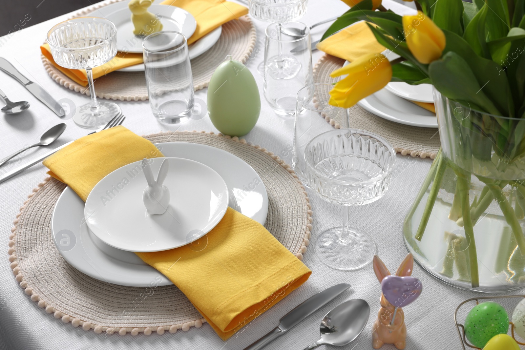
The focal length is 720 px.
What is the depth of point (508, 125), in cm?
67.7
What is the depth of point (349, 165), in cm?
85.7
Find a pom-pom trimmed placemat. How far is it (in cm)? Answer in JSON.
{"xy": [153, 299], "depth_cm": 78.7}
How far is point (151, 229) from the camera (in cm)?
83.3
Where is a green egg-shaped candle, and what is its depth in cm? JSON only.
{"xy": [233, 99], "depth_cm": 99.2}
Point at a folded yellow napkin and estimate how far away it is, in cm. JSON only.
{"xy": [205, 262], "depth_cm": 80.0}
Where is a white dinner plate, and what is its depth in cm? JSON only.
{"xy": [130, 262], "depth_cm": 81.0}
